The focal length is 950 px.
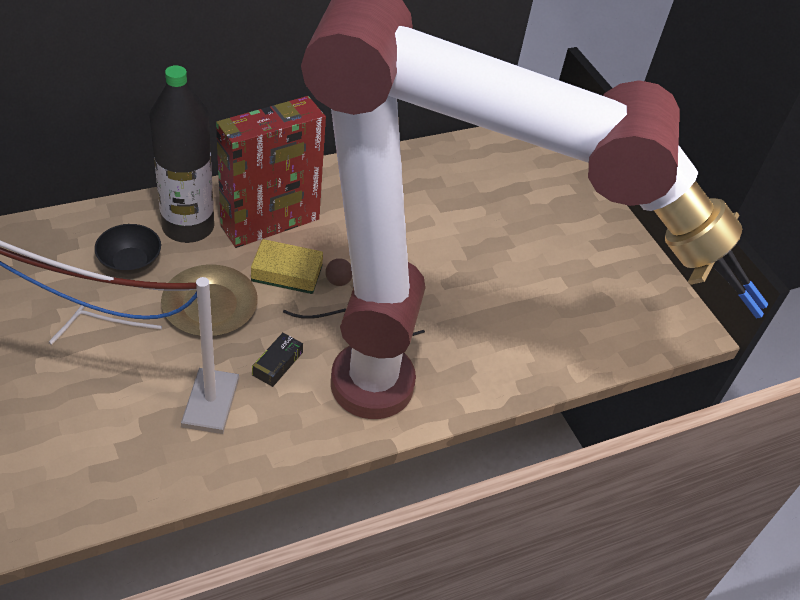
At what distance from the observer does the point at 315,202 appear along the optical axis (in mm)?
1619

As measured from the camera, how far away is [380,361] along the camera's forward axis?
132.8 cm

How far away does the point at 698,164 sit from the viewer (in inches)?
87.97

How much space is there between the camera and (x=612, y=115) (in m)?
1.025

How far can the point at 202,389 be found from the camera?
1377 millimetres

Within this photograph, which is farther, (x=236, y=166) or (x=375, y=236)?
(x=236, y=166)

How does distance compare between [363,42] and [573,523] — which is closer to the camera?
[363,42]

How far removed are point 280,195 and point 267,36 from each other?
0.377 meters

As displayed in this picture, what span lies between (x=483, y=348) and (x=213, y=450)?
0.452 meters

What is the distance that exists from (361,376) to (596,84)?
78.0 centimetres

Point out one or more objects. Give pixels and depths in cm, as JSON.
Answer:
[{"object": "sponge", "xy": [287, 266], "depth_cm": 152.7}, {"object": "plate", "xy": [225, 299], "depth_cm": 150.8}]

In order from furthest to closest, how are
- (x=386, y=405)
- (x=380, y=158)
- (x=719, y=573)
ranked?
(x=719, y=573)
(x=386, y=405)
(x=380, y=158)

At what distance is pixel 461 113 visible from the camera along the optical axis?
101.4cm

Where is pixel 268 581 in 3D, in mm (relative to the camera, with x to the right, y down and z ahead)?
(-140, 299, 1006)

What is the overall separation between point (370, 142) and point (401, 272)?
8.66 inches

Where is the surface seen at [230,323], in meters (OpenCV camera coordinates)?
(-0.263, 0.036, 1.468)

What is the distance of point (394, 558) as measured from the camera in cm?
109.5

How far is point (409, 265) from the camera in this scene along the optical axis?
1.295 metres
